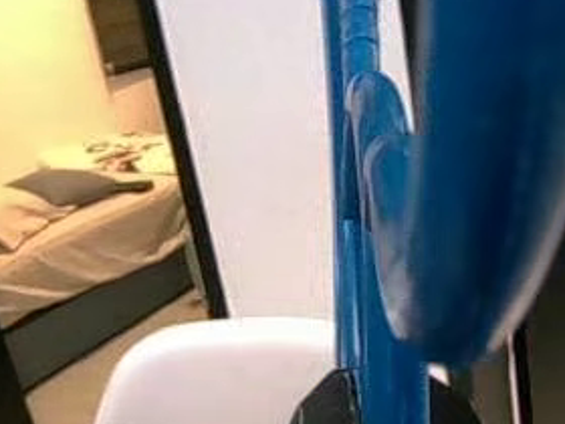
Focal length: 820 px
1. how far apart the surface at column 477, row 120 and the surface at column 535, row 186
Around 7 millimetres, point to point.
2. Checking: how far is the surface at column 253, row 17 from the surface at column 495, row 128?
Just about 945 millimetres.
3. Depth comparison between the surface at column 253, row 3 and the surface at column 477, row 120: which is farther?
It would be the surface at column 253, row 3.
